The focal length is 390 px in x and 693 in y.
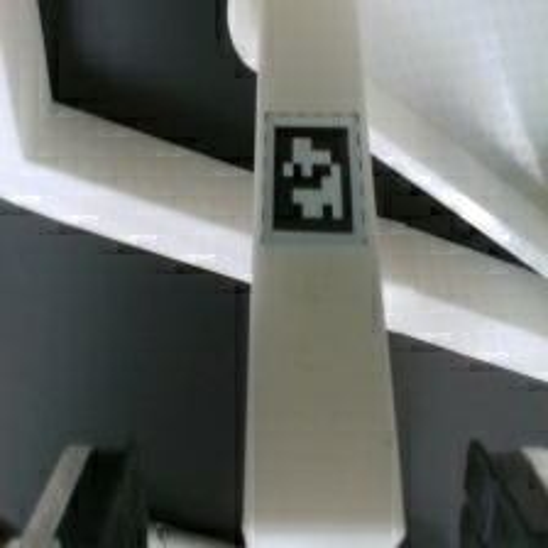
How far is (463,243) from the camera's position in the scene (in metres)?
0.231

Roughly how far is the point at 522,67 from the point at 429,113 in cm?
4.2

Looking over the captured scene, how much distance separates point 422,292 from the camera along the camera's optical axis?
21.2 cm

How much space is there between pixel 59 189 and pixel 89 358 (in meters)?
0.134

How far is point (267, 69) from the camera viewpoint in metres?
0.112

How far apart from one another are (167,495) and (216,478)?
62 millimetres

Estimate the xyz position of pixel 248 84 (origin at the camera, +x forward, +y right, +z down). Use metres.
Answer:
(0.198, -0.015, -0.054)

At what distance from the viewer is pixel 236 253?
8.14 inches

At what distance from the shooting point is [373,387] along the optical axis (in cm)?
8.2

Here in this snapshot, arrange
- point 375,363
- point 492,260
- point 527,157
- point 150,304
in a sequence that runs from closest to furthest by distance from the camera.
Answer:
point 375,363 → point 527,157 → point 492,260 → point 150,304

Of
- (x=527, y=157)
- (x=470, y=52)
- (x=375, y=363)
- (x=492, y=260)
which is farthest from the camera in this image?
(x=492, y=260)

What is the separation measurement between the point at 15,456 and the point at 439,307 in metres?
0.404

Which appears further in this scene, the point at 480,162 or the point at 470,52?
the point at 480,162

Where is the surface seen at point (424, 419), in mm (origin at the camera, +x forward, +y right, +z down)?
(308, 116, 67)

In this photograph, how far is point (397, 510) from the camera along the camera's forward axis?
75mm

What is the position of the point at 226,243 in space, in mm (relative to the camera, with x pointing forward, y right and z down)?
(204, -27, -8)

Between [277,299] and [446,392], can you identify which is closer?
[277,299]

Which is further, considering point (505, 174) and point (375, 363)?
point (505, 174)

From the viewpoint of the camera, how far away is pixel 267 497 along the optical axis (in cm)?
7.5

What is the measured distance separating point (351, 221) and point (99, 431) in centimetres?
32.9

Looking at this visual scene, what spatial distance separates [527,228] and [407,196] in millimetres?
66

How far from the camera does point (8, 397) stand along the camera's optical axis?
0.341 meters

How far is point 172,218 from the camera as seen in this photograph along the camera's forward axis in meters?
0.200
